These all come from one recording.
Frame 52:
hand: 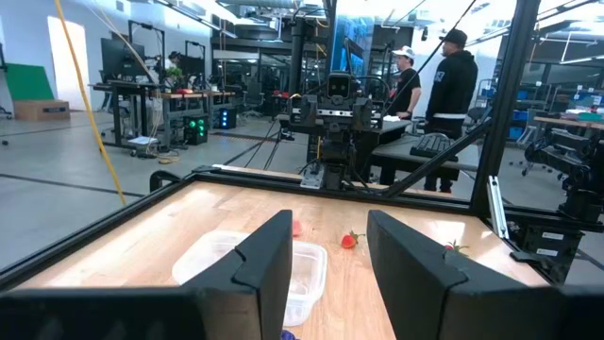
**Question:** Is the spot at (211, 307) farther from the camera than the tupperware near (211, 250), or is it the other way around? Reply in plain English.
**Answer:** The farther one is the tupperware near (211, 250).

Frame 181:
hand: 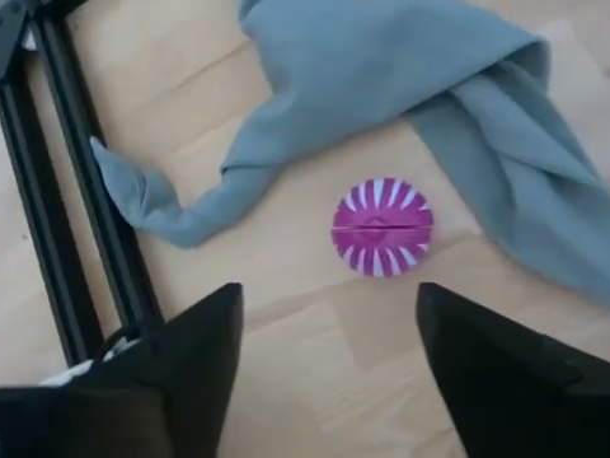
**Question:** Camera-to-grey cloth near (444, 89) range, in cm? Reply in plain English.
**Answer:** 22 centimeters or so.

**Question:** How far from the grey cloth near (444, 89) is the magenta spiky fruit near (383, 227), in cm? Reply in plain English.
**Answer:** roughly 8 centimeters

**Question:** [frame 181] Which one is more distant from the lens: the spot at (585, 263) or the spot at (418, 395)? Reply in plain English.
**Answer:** The spot at (418, 395) is more distant.

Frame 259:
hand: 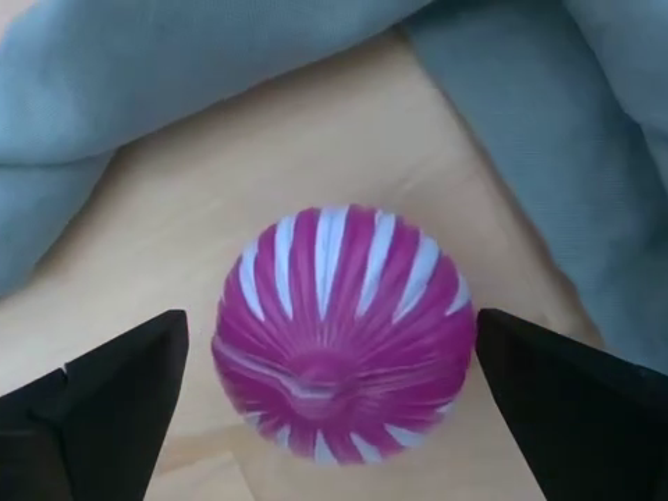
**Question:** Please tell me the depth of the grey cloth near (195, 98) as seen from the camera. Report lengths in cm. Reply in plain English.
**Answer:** 10 centimeters.

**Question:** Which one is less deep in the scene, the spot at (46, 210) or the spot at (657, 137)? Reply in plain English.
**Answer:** The spot at (657, 137) is closest.

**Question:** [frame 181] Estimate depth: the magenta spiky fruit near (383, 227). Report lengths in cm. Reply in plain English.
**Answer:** About 21 centimeters.

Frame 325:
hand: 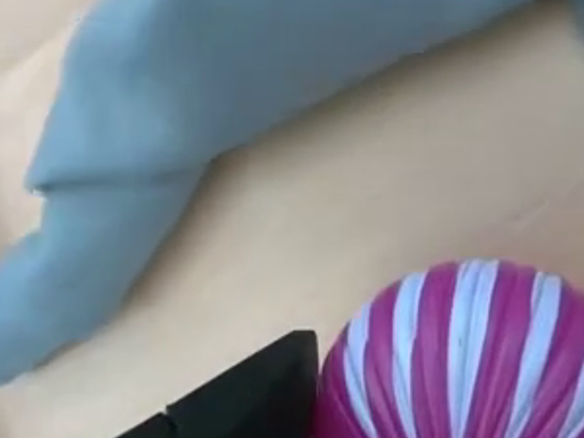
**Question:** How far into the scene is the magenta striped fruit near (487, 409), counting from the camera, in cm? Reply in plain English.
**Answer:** Somewhere near 7 centimeters.

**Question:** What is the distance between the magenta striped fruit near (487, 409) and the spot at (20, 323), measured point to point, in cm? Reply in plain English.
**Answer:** Roughly 13 centimeters in a straight line.

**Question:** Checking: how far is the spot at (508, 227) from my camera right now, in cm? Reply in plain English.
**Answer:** 13 centimeters or so.

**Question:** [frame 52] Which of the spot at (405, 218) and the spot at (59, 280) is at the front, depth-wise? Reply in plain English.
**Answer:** It's the spot at (59, 280).

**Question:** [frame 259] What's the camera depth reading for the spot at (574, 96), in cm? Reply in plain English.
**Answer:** Approximately 10 centimeters.

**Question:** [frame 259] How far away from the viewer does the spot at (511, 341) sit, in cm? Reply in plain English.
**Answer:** The camera is 10 centimeters from the spot at (511, 341).

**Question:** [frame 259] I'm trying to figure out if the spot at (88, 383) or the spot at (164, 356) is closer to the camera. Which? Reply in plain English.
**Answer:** Closer: the spot at (88, 383)

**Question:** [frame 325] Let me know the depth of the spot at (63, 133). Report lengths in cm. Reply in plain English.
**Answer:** It's about 14 centimeters away.

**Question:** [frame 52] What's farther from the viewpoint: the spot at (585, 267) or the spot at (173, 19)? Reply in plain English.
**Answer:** Probably the spot at (173, 19).

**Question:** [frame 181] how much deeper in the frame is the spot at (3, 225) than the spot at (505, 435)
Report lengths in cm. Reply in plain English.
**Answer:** by 26 centimeters

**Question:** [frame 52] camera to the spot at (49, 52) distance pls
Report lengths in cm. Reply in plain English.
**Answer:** I'd say 473 centimeters.

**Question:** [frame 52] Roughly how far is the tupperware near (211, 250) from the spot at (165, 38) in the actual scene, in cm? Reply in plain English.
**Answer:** My estimate is 535 centimeters.

